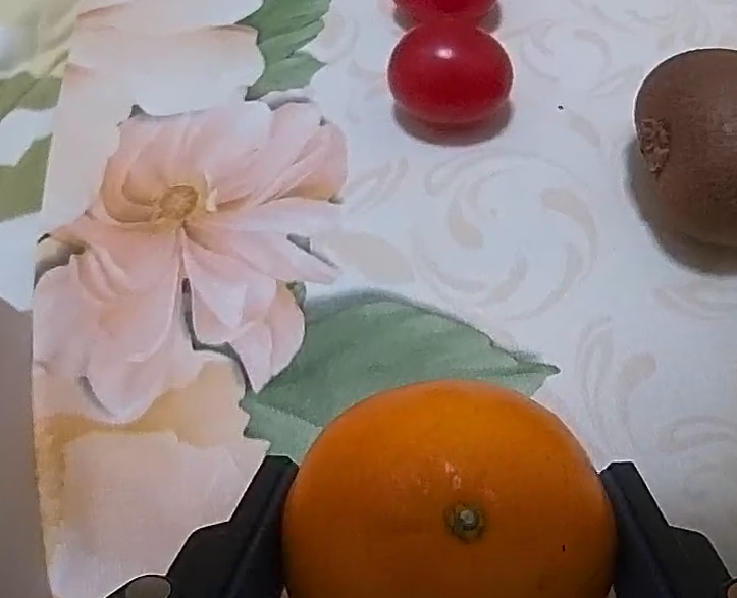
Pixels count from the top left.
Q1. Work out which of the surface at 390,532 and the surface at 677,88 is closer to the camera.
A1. The surface at 390,532.

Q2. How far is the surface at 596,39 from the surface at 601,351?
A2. 109 millimetres.

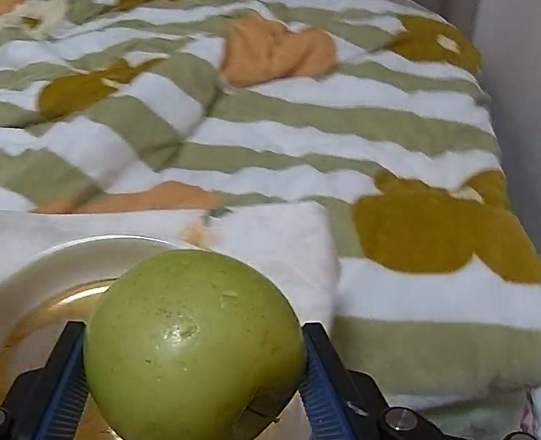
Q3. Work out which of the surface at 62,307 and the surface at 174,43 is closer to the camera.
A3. The surface at 62,307.

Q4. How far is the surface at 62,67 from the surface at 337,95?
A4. 498 millimetres.

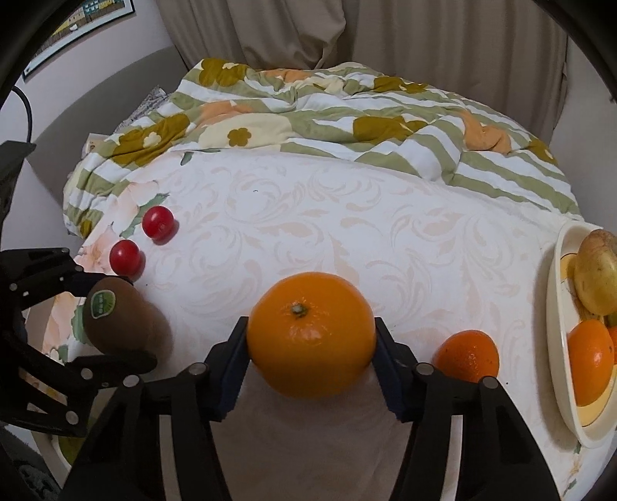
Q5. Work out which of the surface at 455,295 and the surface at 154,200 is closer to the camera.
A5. The surface at 455,295.

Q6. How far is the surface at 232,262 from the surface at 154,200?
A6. 146 millimetres.

